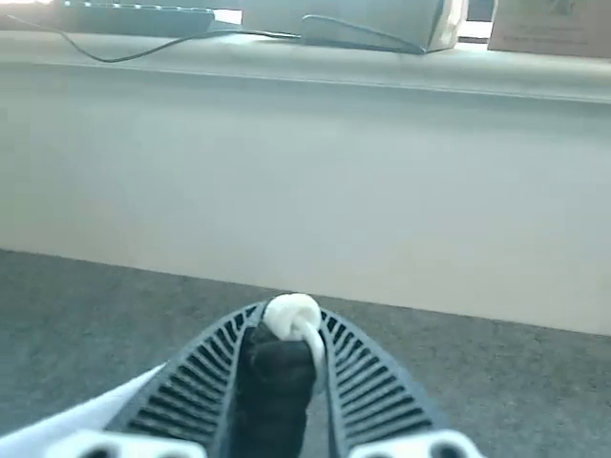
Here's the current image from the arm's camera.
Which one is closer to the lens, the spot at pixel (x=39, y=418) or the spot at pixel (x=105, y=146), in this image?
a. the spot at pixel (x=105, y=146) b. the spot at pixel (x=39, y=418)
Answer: b. the spot at pixel (x=39, y=418)
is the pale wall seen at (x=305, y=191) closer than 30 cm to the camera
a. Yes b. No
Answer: b. No
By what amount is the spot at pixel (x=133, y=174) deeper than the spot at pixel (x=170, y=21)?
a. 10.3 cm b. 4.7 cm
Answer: a. 10.3 cm
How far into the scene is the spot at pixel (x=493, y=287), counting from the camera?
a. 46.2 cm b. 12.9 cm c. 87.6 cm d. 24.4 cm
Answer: a. 46.2 cm
